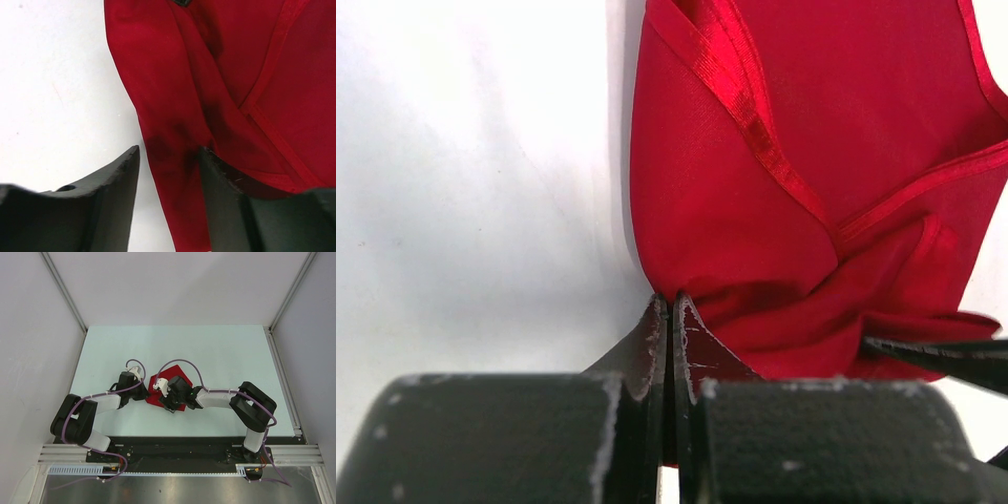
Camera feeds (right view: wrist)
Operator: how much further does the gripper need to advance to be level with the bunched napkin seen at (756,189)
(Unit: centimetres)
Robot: 3.0 cm.
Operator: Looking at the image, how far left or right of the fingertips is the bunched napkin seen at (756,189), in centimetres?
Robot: Right by 3.0 cm.
